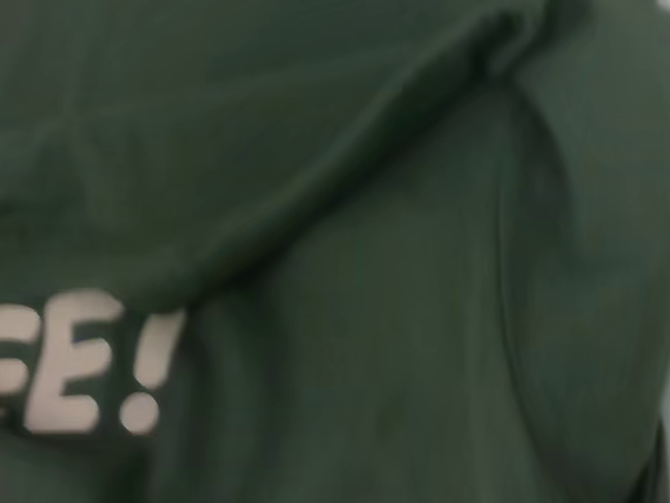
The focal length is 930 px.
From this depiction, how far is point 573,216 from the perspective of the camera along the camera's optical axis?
0.939 ft

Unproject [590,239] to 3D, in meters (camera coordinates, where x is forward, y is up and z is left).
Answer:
(0.281, 0.004, -0.076)

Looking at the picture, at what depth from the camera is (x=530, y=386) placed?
267 mm

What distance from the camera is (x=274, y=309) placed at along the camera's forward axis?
0.313m

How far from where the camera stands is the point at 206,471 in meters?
0.295

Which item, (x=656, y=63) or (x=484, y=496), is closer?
(x=484, y=496)

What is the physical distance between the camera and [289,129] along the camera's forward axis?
0.346 m

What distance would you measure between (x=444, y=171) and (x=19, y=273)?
172 mm

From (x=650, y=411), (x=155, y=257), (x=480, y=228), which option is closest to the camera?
(x=650, y=411)

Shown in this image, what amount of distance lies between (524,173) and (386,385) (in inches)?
3.22

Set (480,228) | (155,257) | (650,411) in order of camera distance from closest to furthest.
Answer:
(650,411) < (480,228) < (155,257)

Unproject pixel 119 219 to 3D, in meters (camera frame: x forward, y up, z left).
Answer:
(0.357, 0.012, 0.083)

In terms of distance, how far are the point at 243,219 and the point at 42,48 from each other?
154mm

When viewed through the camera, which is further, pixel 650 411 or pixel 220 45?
pixel 220 45

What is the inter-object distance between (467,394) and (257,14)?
0.189 meters

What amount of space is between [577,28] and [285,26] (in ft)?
0.383

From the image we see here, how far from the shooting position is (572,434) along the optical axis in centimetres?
25.8

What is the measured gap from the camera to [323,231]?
1.048 feet

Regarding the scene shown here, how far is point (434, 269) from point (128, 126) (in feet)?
0.500

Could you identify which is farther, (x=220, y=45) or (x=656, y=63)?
(x=220, y=45)

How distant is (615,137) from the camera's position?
0.292 meters

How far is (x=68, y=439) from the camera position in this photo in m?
0.319

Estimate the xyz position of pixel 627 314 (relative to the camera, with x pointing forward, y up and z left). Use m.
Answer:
(0.266, -0.018, -0.083)
